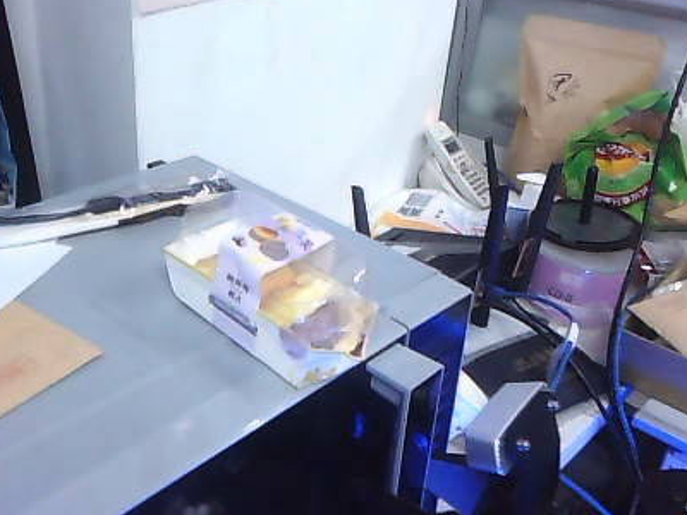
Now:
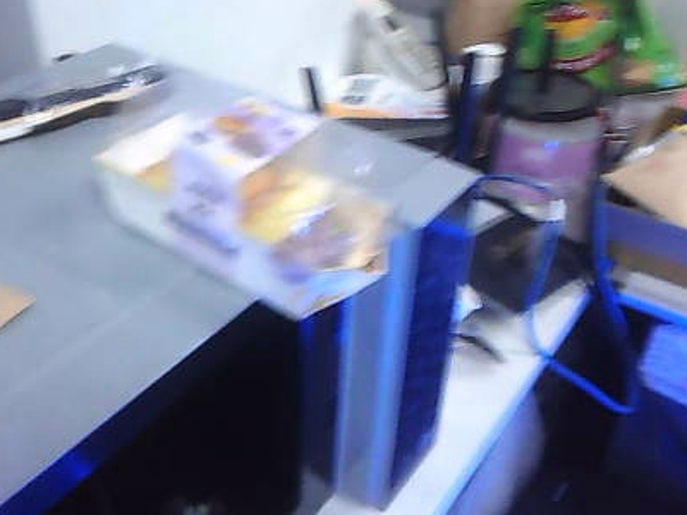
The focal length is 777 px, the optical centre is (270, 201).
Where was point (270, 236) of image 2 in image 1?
[280, 320]
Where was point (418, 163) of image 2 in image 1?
[421, 277]
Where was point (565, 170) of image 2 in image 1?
[596, 297]
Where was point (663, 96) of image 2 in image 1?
out of view
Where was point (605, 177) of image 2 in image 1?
[630, 307]
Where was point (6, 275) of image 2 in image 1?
[86, 331]
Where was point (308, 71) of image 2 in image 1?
[355, 189]
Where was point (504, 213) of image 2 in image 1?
[530, 330]
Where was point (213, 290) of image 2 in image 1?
[239, 358]
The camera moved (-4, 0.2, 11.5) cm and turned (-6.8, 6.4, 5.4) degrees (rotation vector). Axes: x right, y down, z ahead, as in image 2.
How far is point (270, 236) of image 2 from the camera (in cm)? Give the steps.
Match in image 1: (280, 320)
Lens distortion: small
Corrected for the turn = (280, 320) rotated by (6.8, -6.4, -5.4) degrees = (200, 230)
Parallax in x = 200 - 270 = -70 px
Pixels from centre = 200 - 270 = -70 px
Depth = (focal length * move right - pixels from centre * move ahead) / parallax = (777 * (-4) - (-70) * 11.5) / (-70) = (-3108 - (-805)) / (-70) = -2303 / (-70) = 32.9 cm
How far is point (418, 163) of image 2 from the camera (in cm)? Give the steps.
Match in image 1: (421, 277)
Lens distortion: small
Corrected for the turn = (421, 277) rotated by (6.8, -6.4, -5.4) degrees = (334, 174)
Parallax in x = 334 - 418 = -84 px
Pixels from centre = 334 - 270 = 64 px
Depth = (focal length * move right - pixels from centre * move ahead) / parallax = (777 * (-4) - 64 * 11.5) / (-84) = (-3108 - 736) / (-84) = -3844 / (-84) = 45.8 cm
